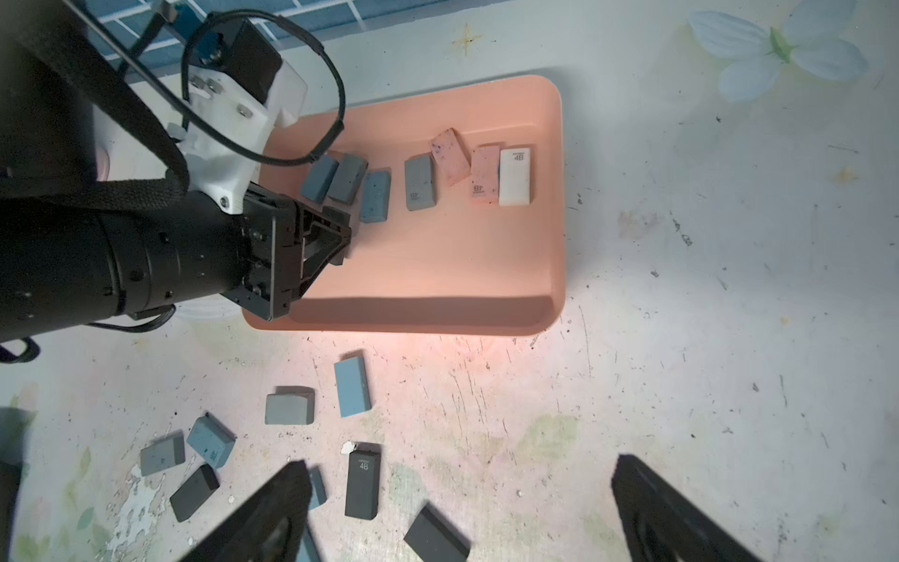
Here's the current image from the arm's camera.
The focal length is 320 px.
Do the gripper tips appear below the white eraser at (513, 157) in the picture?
Yes.
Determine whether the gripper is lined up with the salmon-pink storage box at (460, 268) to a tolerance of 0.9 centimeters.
No.
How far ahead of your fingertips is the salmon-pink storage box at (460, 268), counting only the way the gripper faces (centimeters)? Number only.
19.2
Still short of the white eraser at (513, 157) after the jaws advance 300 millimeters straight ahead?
No.
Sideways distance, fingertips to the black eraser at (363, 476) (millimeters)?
left 74
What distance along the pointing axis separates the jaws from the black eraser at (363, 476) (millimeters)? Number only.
104
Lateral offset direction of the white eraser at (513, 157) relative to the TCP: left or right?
right
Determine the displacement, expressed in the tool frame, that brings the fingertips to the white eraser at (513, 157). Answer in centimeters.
right 5.0; up 6.2; forward 22.8
